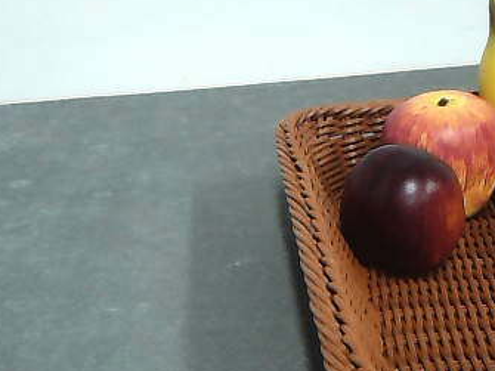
To pick up the dark red-purple round fruit, how wide is it across?
62 millimeters

